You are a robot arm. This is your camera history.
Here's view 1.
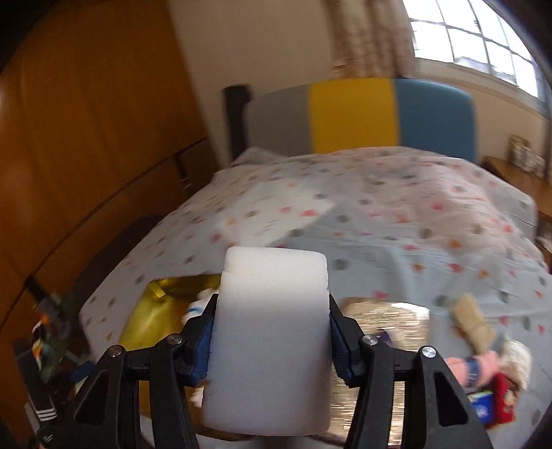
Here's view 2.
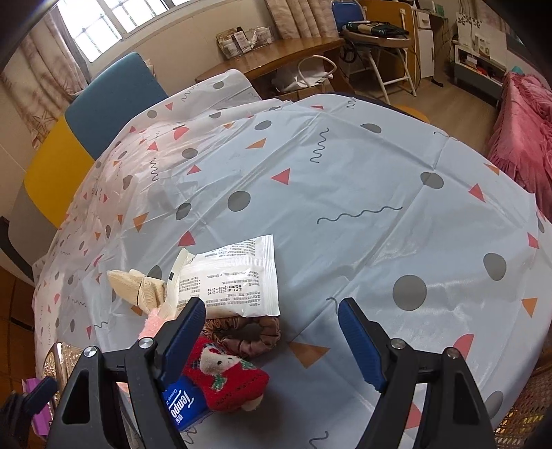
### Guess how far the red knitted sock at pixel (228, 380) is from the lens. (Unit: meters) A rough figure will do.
0.13 metres

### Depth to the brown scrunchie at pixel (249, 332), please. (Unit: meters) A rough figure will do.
0.17 metres

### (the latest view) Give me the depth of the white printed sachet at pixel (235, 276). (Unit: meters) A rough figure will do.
0.18 metres

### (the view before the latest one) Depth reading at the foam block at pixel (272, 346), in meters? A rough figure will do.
0.08 metres

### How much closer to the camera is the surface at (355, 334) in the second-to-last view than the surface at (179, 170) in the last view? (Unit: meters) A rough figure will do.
0.25 metres

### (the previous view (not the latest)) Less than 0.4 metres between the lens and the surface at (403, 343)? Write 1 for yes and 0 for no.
1

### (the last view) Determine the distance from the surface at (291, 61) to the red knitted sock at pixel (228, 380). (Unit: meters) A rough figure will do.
0.82 metres

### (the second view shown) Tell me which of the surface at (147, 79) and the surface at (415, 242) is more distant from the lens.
the surface at (147, 79)

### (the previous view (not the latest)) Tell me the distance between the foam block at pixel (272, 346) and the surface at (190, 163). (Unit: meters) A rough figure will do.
1.45 metres

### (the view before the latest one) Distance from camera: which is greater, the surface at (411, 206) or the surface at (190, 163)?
the surface at (190, 163)

